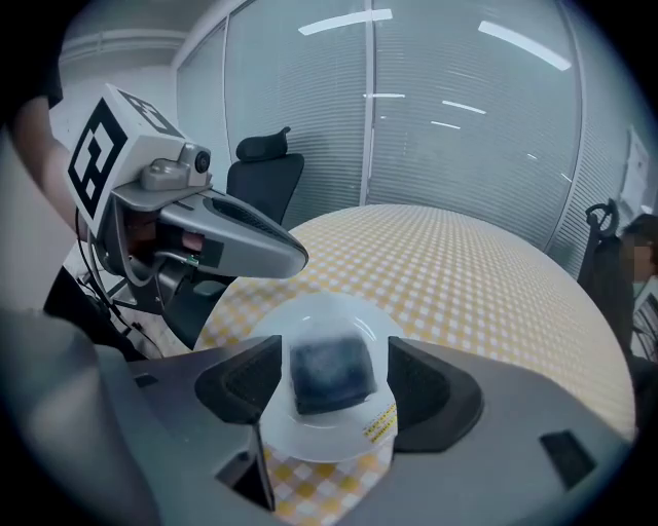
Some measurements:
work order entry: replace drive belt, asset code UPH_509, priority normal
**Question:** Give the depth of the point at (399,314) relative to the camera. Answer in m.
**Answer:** Approx. 0.162m.

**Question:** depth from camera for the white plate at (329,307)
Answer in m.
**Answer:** Approx. 0.164m.

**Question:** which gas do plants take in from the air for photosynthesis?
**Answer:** carbon dioxide

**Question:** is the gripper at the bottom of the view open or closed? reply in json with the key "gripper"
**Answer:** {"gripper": "open"}

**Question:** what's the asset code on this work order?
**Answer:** UPH_509

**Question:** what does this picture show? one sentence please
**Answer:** a wide-angle view from a gripper reaching toward a dark item on a white plate, on a table with a checkered cloth.

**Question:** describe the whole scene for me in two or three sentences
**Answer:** a round table with a yellow and white checkered tablecloth stands in a room with glass partition walls, and a white plate with a dark, blurry item sits near the front edge. black-tipped gripper jaws frame the plate from below, while another grey gripper with a black and white marker cube is held up on the left. there's an office chair behind the table and a person at the far right.

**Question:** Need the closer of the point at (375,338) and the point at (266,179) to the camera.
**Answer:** The point at (375,338).

